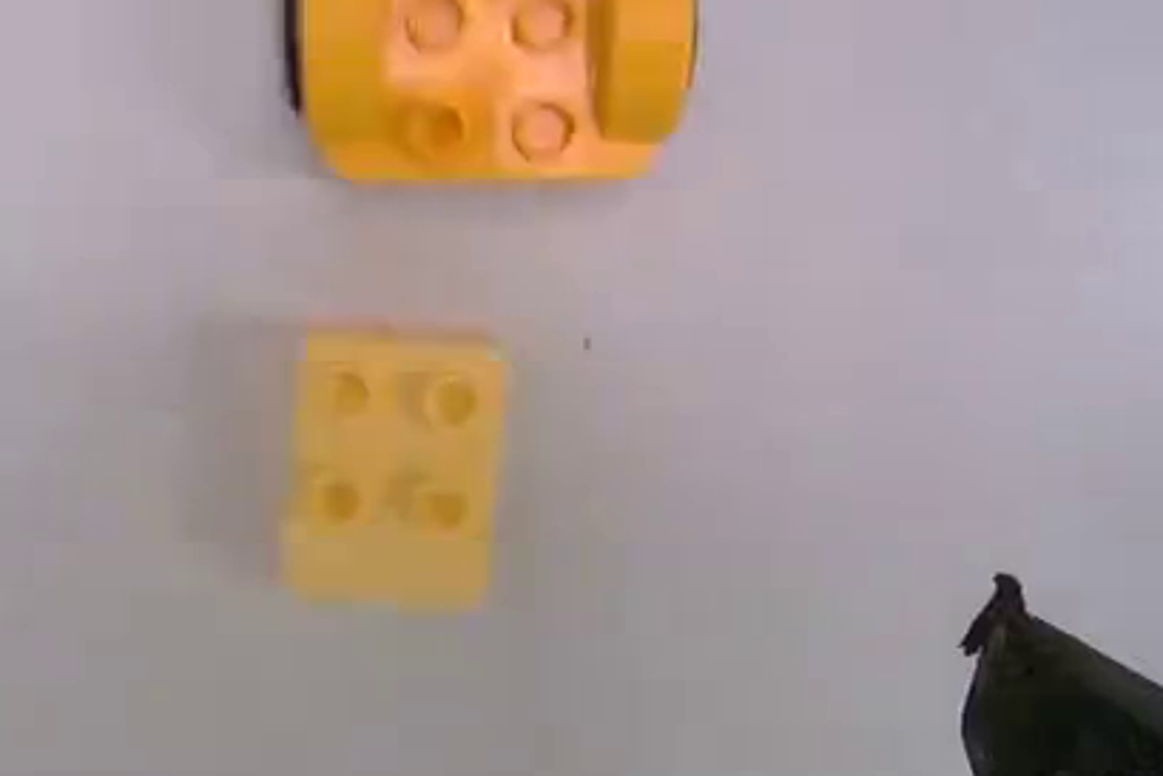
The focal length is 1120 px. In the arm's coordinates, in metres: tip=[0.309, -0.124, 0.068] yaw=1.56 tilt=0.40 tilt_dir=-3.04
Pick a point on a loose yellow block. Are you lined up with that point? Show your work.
Loose yellow block: pixel (393, 478)
Where the gripper would land: (452, 465)
Gap right in the picture ≈ -0.009 m
Gap up in the picture ≈ -0.001 m
Picture right, in the arm's axes = (cos(yaw), sin(yaw)) = (cos(1.56), sin(1.56)) = (0.011, 1.000)
Picture up, in the arm's axes = (-sin(yaw), cos(yaw)) = (-1.000, 0.011)
Move = gap right × picture right + gap up × picture up = -0.009 × (0.011, 1.000) + (-0.001) × (-1.000, 0.011) = (0.001, -0.009) m
Target = tip + move = (0.309, -0.124) + (0.001, -0.009) = (0.310, -0.133) m
Length of the move = √(0.001² + (-0.009)²) = 0.009 m
Lined up (within 0.02 m)? 0.009 < 0.02, so yes
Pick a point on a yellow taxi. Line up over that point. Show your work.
Yellow taxi: pixel (490, 46)
Where the gripper would land: (452, 465)
Gap right in the picture ≈ 0.006 m
Gap up in the picture ≈ 0.066 m
Picture right, in the arm's axes = (cos(yaw), sin(yaw)) = (cos(1.56), sin(1.56)) = (0.011, 1.000)
Picture up, in the arm's axes = (-sin(yaw), cos(yaw)) = (-1.000, 0.011)
Move = gap right × picture right + gap up × picture up = 0.006 × (0.011, 1.000) + 0.066 × (-1.000, 0.011) = (-0.066, 0.007) m
Target = tip + move = (0.309, -0.124) + (-0.066, 0.007) = (0.243, -0.117) m
Length of the move = √((-0.066)² + 0.007²) = 0.066 m
Lined up before moving (within 0.02 m)? 0.066 ≥ 0.02, so no
